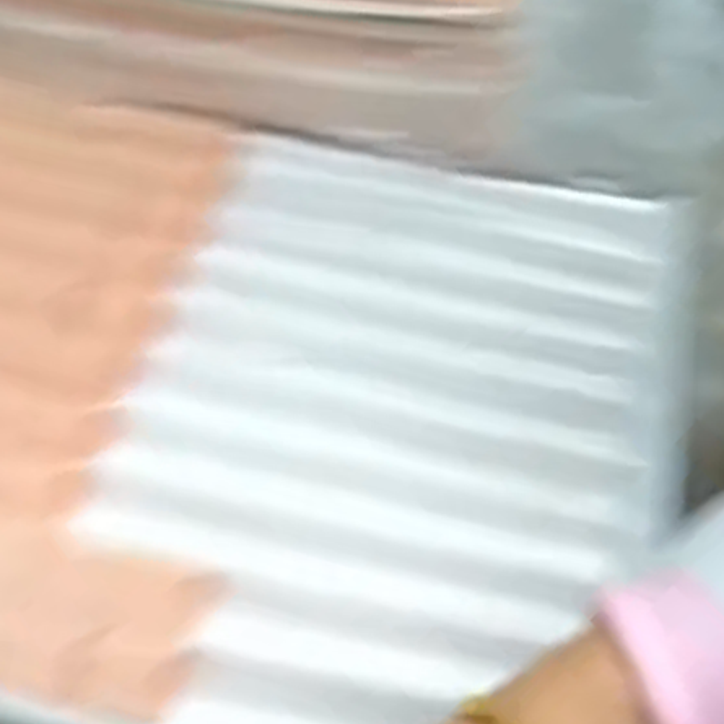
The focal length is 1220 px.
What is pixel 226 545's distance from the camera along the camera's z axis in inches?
18.65

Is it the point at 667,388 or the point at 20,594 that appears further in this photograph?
the point at 667,388

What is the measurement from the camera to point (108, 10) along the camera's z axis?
1.959ft

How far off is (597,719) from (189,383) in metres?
0.246

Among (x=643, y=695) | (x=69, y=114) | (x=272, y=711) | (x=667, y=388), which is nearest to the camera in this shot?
(x=643, y=695)

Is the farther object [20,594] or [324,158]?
[324,158]

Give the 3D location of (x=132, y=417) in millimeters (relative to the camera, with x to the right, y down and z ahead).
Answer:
(-94, 22, 500)

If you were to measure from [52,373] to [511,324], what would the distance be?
7.95 inches

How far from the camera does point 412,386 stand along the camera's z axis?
52.9 cm

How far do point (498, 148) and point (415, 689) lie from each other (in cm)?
27.8

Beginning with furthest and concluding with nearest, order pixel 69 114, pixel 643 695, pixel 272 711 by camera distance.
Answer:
pixel 69 114, pixel 272 711, pixel 643 695

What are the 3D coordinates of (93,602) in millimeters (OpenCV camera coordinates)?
(-96, 85, 441)

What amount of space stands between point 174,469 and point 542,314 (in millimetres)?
180

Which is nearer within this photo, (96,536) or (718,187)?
(96,536)

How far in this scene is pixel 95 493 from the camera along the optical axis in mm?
475

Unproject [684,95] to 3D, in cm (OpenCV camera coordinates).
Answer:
(17.3, -14.3, 64.5)

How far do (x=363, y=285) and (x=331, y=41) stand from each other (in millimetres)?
125

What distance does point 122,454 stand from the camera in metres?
0.488

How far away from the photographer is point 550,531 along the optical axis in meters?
0.487

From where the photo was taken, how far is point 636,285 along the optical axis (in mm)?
556

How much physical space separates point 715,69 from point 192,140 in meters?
0.287

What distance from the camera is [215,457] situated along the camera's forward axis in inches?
19.64

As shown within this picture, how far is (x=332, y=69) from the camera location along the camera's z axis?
0.595 metres
